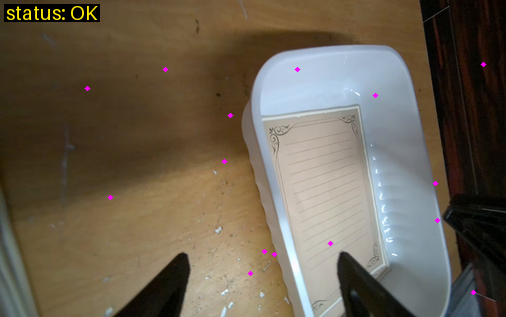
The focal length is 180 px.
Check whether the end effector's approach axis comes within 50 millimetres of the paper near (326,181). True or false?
False.
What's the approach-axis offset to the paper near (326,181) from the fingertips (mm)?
Around 146 millimetres.
